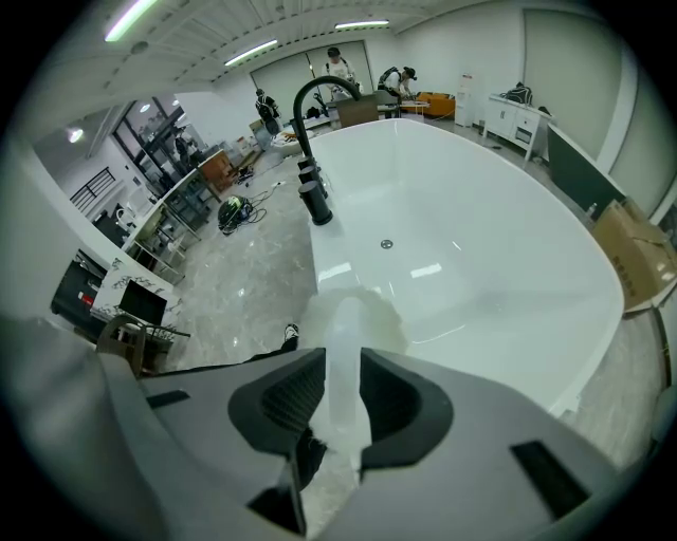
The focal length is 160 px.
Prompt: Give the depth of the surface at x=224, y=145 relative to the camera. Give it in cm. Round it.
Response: 342 centimeters.

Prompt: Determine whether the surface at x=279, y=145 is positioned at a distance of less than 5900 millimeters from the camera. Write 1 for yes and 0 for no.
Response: 1

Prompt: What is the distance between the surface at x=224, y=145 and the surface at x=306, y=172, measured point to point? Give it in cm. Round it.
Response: They're about 594 centimeters apart.

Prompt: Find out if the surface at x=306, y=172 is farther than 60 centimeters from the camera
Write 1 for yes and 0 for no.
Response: 0

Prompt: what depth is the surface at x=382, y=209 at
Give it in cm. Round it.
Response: The camera is 96 centimeters from the surface at x=382, y=209.

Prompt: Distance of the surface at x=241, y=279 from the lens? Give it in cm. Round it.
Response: Estimated at 113 centimeters.

